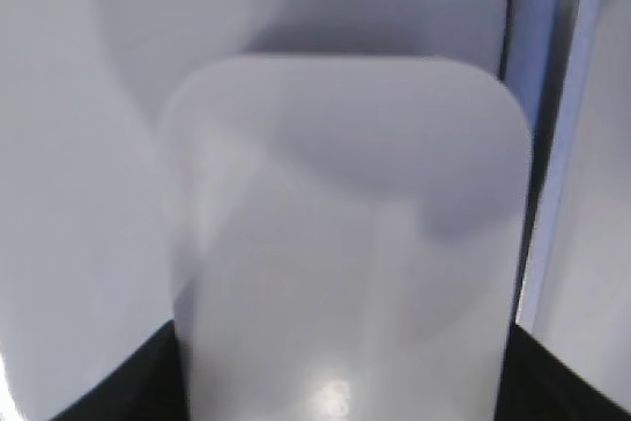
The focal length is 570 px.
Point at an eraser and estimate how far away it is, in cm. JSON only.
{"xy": [341, 236], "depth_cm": 9.7}
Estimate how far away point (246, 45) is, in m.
0.13
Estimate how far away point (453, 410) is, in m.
0.11
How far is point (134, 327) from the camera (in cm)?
16.8
